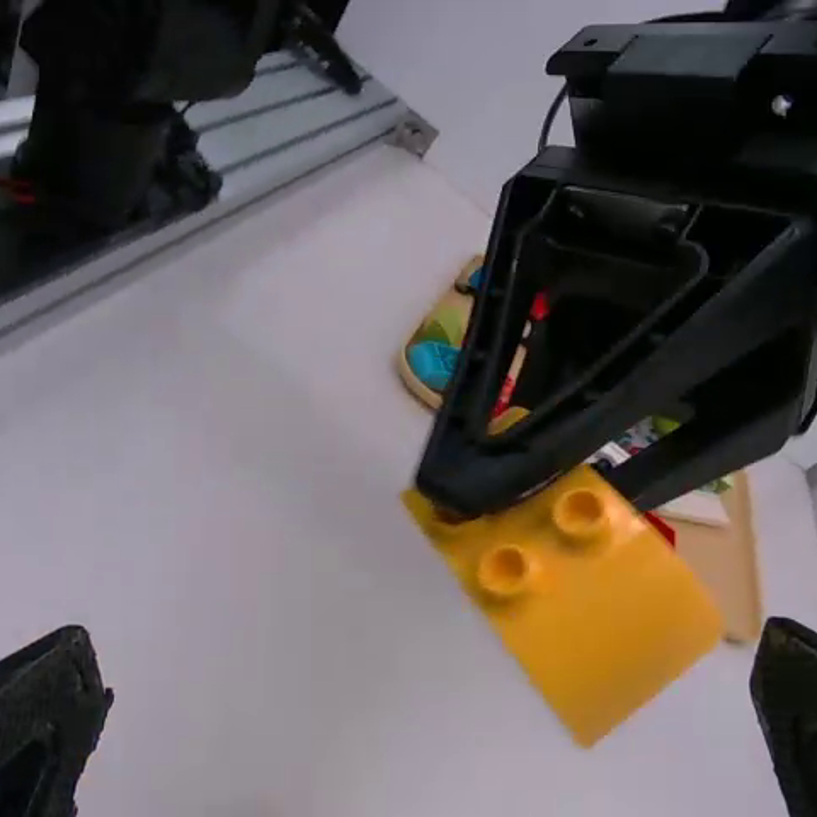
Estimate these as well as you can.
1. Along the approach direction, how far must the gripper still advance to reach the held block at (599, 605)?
14 millimeters
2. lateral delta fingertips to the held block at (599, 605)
28 millimeters to the right
